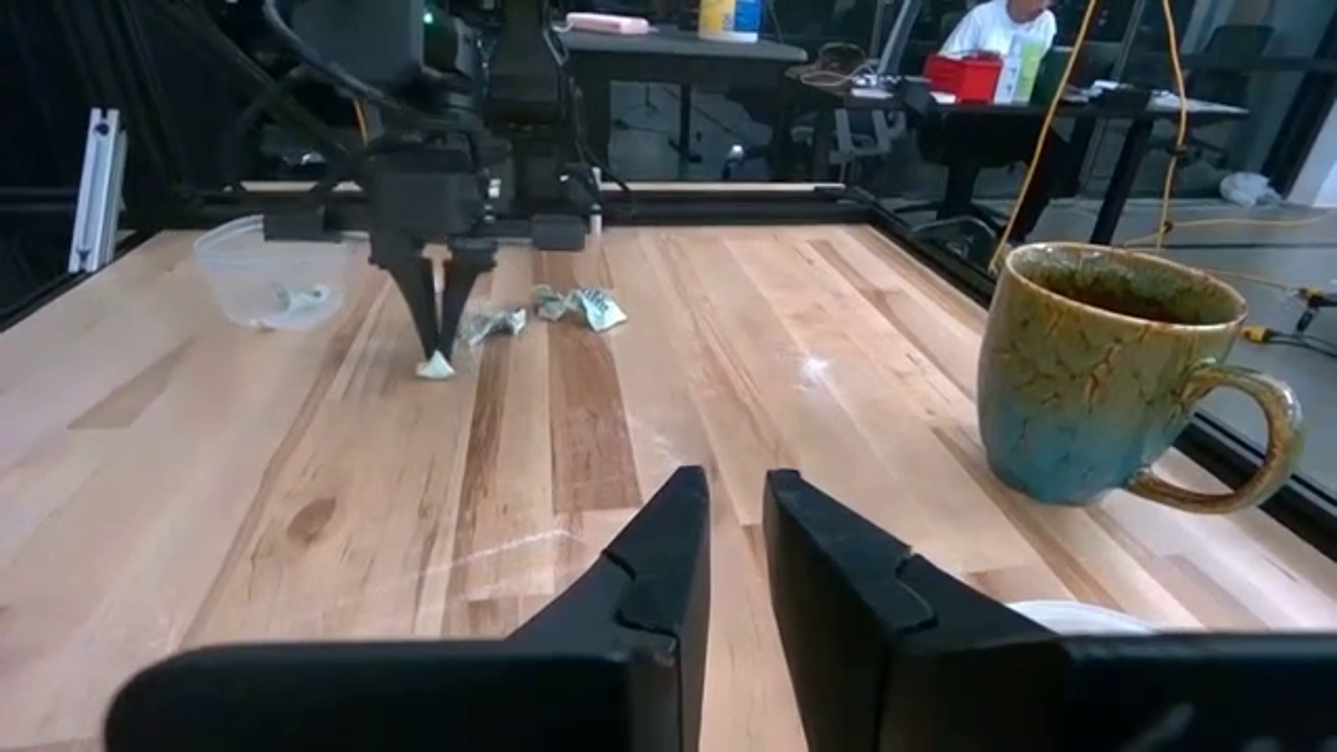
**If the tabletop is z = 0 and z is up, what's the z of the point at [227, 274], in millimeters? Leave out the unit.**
41

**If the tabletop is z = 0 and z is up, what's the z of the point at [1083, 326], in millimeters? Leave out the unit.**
104

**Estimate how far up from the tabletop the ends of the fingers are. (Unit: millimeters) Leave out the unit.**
148

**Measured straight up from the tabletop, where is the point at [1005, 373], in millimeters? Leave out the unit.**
67

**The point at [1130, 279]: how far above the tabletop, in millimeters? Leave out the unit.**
102

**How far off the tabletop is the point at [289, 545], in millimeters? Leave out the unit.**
0

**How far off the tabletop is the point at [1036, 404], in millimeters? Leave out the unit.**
59

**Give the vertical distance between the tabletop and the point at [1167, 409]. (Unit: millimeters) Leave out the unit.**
70

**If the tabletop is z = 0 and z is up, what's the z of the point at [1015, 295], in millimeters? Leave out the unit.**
105

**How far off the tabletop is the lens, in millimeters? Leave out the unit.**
217

